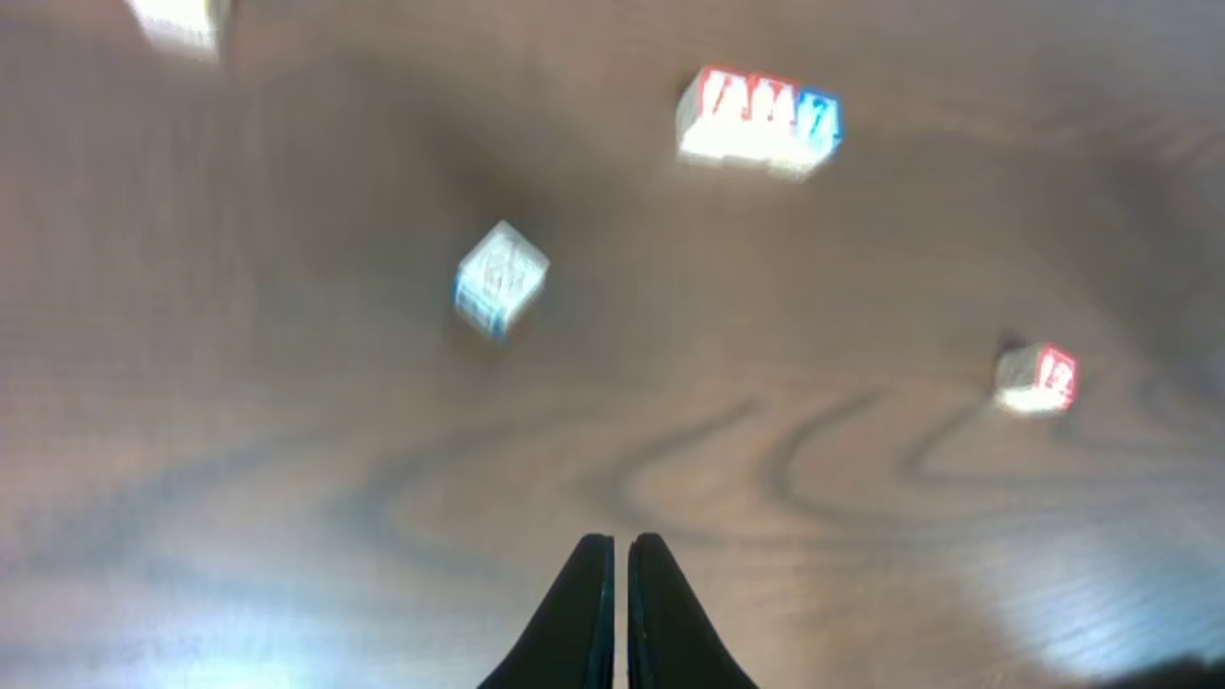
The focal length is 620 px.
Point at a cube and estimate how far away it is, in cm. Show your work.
Position in the image: (500, 278)
Edges: (467, 256), (528, 303)
Span in pixels = √((528 − 467)² + (303 − 256)²) = 77 px
True span ≈ 3.3 cm
Depth = focal length × true span / span in pixels = 620 × 3.3 / 77 = 26.6 cm
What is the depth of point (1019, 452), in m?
0.40
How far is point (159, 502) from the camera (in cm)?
24.2
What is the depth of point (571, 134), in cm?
33.7
